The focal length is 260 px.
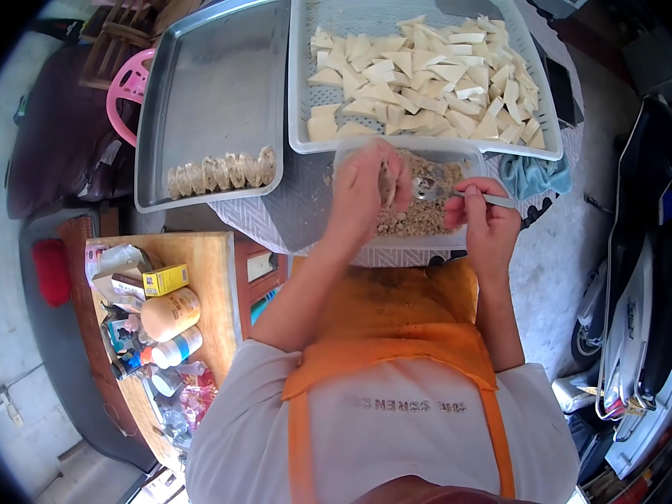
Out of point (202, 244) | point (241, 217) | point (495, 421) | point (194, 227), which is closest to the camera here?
point (495, 421)

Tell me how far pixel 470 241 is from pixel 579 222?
51.61 inches

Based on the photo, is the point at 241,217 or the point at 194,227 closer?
the point at 241,217

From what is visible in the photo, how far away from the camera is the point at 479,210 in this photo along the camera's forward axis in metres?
0.234

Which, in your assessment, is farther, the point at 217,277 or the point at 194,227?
the point at 194,227

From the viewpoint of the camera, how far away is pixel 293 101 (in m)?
0.340

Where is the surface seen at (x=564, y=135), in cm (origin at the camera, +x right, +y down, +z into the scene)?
(45.3, -24.5, 32.2)

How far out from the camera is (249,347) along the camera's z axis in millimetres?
304

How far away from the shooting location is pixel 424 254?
1.320 ft

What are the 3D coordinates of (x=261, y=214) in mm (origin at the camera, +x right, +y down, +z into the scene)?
(-126, -64, 421)

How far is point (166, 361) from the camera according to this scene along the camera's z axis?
1.564 ft

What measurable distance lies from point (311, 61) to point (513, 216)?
40.1 centimetres

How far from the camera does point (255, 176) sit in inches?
15.34

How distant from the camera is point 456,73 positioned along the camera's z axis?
0.281m

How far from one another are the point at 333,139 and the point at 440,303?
315mm

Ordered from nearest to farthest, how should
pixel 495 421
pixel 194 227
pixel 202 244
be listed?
1. pixel 495 421
2. pixel 202 244
3. pixel 194 227

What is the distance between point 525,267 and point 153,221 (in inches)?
78.66

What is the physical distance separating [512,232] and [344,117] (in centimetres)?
30.0

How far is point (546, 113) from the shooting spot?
0.299 meters

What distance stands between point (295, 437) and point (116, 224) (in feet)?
5.207

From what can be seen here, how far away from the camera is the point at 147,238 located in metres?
0.631

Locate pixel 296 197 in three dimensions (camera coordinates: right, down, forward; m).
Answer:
(-0.064, -0.089, 0.409)
